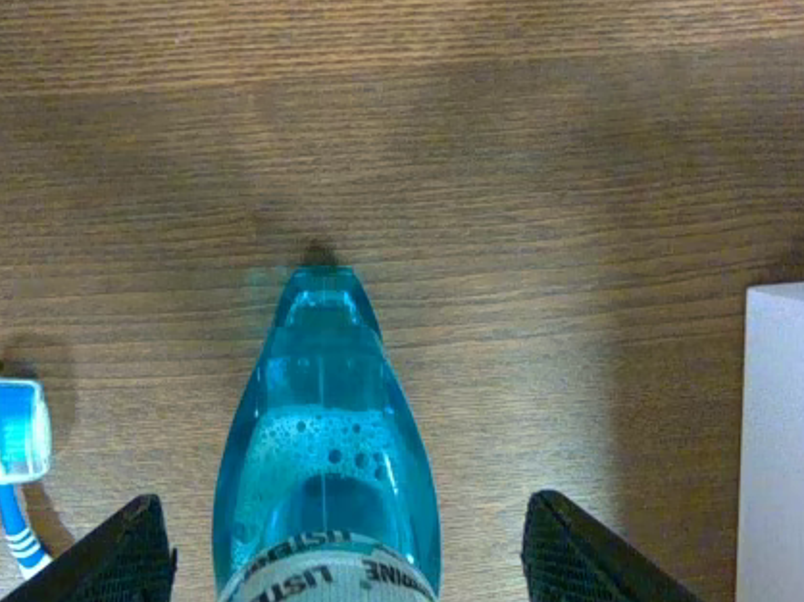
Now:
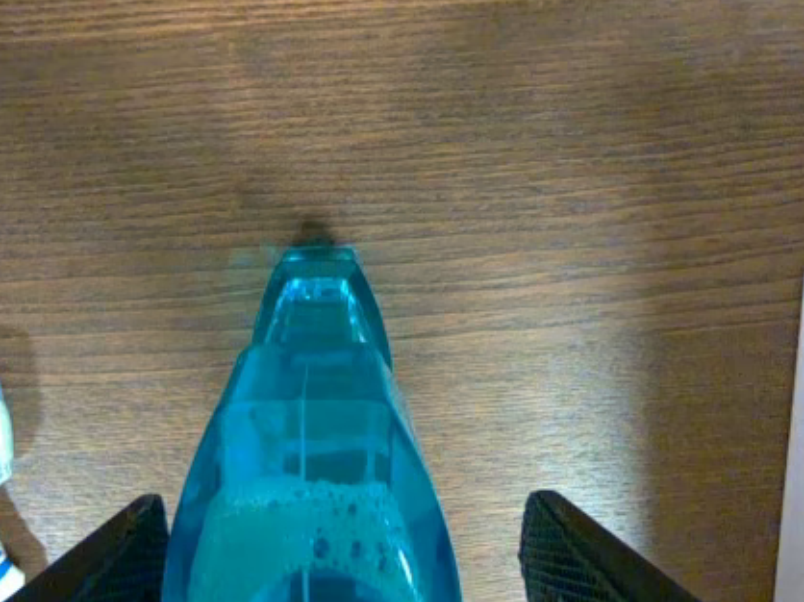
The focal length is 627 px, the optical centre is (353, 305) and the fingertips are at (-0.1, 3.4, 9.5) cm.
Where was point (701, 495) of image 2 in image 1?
[665, 491]
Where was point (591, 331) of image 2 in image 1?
[562, 342]
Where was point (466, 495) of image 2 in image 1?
[454, 490]
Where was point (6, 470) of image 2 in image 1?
[45, 464]
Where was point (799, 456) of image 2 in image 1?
[751, 455]
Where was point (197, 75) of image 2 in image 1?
[221, 121]
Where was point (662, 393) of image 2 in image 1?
[627, 397]
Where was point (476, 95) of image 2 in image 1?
[458, 138]
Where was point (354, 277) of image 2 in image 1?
[355, 291]
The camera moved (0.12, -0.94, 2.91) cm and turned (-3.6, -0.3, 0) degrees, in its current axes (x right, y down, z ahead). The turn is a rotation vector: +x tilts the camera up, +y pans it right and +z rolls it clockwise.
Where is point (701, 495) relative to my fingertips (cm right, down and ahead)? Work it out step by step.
Match in image 1: (665, 491)
Lens distortion: small
Without the rotation = (665, 491) rotated by (3.6, 0.3, 0) degrees = (664, 449)
Disparity in y = 449 - 495 = -46 px
Pixels from centre = 449 - 305 = 144 px
Depth = (focal length · move down - pixels from centre · move ahead) / disparity = (627 · (-0.94) - 144 · 2.91) / (-46) = (-589.38 - 419.04) / (-46) = -1008.42 / (-46) = 21.9 cm
Right of the camera ≈ 12.2 cm
Down from the camera ≈ 6.8 cm
From the fingertips = (right, down, depth) - fingertips = (12.2, 6.8, 21.9) - (-0.1, 3.4, 9.5) = (12.3, 3.4, 12.4) cm
Between the fingers? no
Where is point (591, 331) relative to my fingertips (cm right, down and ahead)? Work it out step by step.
Match in image 1: (562, 342)
Lens distortion: small
Without the rotation = (562, 342) rotated by (3.6, 0.3, 0) degrees = (565, 303)
Disparity in y = 303 - 331 = -28 px
Pixels from centre = 303 - 305 = -2 px
Depth = (focal length · move down - pixels from centre · move ahead) / disparity = (627 · (-0.94) - (-2) · 2.91) / (-28) = (-589.38 - (-5.82)) / (-28) = -583.56 / (-28) = 20.8 cm
Right of the camera = (x - centre x) · depth / focal length = (591 - 353) · 20.8 / 627 = 7.9 cm
Down from the camera = (y - centre y) · depth / focal length = (331 - 305) · 20.8 / 627 = 0.9 cm
From the fingertips = (right, down, depth) - fingertips = (7.9, 0.9, 20.8) - (-0.1, 3.4, 9.5) = (8.0, -2.5, 11.3) cm
Between the fingers? no
